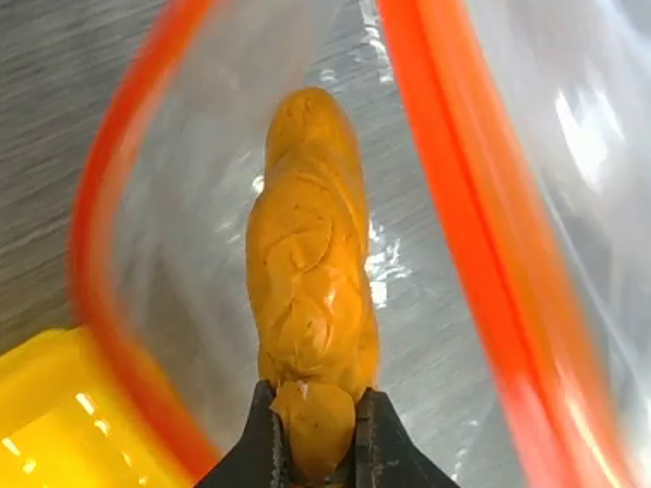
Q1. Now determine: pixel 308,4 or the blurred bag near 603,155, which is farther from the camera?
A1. The blurred bag near 603,155

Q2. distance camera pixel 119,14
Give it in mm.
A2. About 199 mm

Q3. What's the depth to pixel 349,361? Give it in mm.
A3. About 115 mm

